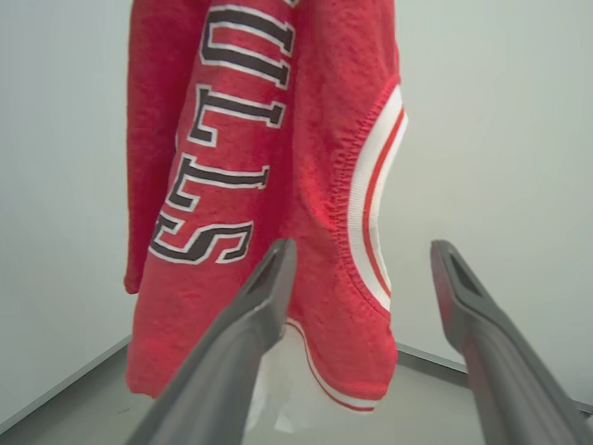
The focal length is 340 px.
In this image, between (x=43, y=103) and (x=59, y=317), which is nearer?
(x=43, y=103)

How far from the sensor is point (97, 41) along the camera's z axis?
0.550 metres

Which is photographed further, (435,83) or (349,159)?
(435,83)

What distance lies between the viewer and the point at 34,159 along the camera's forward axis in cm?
52.4

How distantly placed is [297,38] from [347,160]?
4.5 centimetres

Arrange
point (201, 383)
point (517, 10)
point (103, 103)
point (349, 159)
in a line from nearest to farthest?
point (201, 383) < point (349, 159) < point (517, 10) < point (103, 103)

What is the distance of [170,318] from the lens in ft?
0.448

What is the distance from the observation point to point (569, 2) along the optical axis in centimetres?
39.7

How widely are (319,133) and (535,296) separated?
0.637m

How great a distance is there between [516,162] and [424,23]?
266mm

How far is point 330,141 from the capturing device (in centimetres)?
11.2

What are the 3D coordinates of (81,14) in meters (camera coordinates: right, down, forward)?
(-0.309, -0.300, 0.520)

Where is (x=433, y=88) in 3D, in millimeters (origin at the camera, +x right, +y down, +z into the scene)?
(222, -219, 523)

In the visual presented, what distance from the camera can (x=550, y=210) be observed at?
50.0 cm

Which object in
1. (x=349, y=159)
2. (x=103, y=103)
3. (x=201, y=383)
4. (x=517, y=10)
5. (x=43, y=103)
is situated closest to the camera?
(x=201, y=383)

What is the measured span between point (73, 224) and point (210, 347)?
621 mm

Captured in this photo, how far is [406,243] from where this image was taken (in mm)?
642

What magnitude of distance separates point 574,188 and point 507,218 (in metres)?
0.109

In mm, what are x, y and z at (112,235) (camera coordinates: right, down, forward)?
(-329, 25, 663)

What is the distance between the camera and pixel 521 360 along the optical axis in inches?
2.37

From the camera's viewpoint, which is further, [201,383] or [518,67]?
[518,67]

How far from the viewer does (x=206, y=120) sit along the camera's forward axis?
0.113 metres

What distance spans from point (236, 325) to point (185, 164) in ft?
0.202
